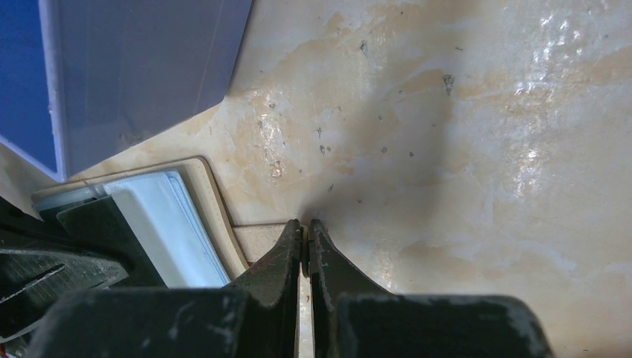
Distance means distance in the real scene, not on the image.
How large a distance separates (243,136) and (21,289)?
0.574 feet

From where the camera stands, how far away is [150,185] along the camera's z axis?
0.172 metres

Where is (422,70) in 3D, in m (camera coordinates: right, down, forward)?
(0.035, -0.036, 0.106)

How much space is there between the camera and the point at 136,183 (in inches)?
6.94

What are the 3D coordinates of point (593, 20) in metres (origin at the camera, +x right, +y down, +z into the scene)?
(0.074, -0.043, 0.085)

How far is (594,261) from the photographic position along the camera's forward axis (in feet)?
0.369

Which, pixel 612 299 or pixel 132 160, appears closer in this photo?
pixel 612 299

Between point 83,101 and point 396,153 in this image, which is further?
point 396,153

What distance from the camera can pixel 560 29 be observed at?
0.290 feet

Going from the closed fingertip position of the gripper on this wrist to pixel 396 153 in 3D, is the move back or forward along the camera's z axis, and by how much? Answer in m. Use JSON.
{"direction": "back", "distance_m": 0.027}

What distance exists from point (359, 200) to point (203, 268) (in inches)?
4.16

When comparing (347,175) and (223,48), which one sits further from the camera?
(347,175)

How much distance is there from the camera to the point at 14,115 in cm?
8.6

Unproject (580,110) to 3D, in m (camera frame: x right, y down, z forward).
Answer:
(0.079, -0.021, 0.095)

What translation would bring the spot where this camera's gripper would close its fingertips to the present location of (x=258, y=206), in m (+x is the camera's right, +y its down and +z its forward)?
(-0.024, -0.008, 0.010)

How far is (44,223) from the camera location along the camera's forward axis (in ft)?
0.682

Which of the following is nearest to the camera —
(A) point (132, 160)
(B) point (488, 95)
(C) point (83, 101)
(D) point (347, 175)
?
(C) point (83, 101)

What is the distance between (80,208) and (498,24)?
9.28 inches

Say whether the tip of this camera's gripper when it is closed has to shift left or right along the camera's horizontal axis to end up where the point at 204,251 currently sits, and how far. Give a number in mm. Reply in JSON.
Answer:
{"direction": "left", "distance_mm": 58}

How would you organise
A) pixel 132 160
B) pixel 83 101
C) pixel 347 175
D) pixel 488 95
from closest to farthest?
pixel 83 101 → pixel 488 95 → pixel 347 175 → pixel 132 160

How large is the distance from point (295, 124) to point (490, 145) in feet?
0.237

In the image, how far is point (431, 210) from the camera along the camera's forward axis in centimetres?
12.6

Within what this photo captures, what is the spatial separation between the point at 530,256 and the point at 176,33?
0.462 ft

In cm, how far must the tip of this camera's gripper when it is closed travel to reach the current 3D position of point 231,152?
4.9

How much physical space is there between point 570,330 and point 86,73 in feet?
0.598

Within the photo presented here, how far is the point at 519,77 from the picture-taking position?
0.097 meters

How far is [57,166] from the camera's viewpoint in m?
0.078
